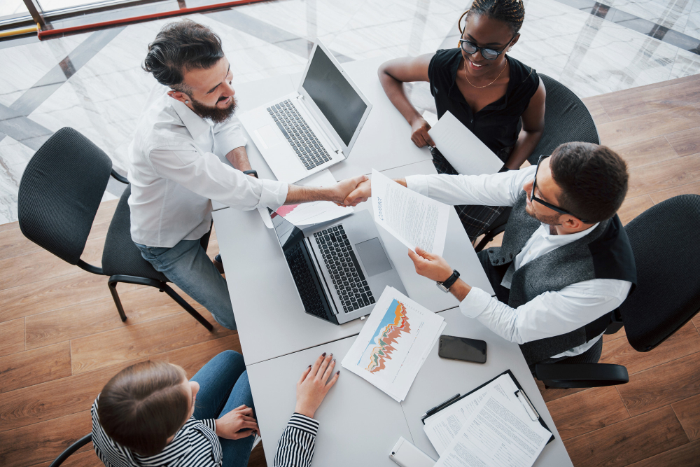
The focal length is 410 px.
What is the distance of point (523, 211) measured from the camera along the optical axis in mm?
1502

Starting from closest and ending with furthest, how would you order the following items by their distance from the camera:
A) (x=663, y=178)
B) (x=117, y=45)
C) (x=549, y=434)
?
(x=549, y=434) < (x=663, y=178) < (x=117, y=45)

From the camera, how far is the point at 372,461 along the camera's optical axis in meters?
1.21

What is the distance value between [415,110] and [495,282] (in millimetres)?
834

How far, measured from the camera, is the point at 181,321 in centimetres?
217

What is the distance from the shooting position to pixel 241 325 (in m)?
1.39

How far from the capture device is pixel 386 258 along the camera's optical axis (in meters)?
1.50

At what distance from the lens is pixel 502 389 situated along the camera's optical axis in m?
1.30

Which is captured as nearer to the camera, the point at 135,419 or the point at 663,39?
the point at 135,419

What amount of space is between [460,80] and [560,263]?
0.95 metres

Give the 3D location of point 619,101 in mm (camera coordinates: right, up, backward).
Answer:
(1931, 944, -2949)

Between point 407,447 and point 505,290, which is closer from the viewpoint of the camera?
point 407,447

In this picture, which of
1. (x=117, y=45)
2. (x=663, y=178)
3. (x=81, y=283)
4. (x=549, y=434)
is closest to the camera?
(x=549, y=434)

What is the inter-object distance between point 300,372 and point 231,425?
13.3 inches

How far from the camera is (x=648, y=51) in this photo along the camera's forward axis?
10.8ft

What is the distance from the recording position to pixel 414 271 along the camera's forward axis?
1507 mm

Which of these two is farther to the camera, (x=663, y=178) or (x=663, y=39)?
(x=663, y=39)

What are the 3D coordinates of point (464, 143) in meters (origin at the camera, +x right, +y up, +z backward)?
(0.47, 0.37, -1.71)

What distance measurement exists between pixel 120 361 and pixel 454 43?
3.16 meters

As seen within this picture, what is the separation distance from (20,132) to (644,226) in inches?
138

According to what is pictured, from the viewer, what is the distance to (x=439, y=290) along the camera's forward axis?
1.47 metres

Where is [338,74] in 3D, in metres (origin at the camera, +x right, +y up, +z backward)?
(-0.04, 0.62, -1.60)

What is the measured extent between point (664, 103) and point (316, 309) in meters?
3.07
